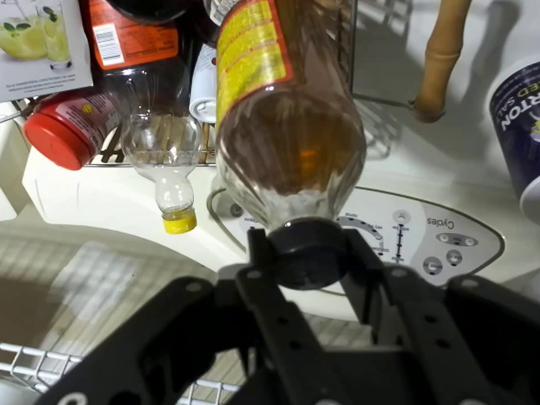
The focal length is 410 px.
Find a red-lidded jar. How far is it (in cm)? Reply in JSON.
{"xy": [71, 122], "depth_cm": 37.2}
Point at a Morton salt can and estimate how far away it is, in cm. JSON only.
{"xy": [539, 99], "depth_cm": 35.0}
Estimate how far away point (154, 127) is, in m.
0.385
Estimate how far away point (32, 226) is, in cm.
87.1
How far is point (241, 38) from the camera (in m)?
0.212
